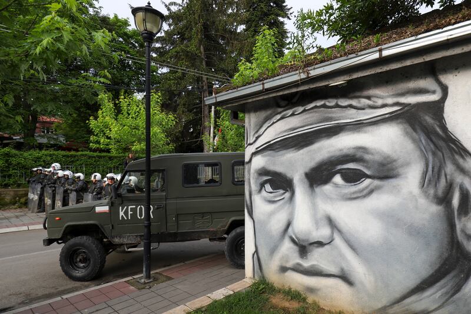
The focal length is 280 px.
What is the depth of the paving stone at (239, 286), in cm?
403.9
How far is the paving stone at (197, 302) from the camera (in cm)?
363.3
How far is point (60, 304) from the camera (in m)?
4.170
